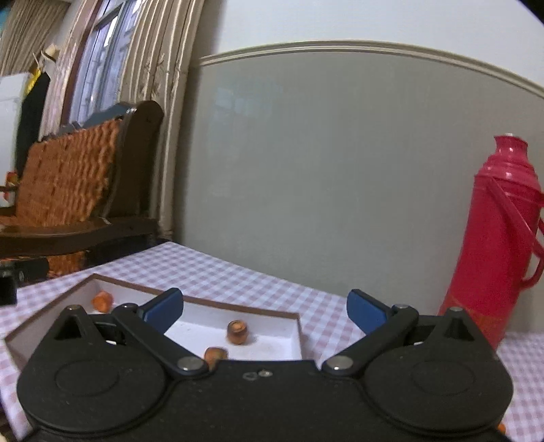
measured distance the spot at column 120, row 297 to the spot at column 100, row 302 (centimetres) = 3.8
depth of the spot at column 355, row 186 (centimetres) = 49.4
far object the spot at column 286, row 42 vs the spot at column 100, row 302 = spot at column 286, row 42
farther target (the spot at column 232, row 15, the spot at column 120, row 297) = spot at column 232, row 15
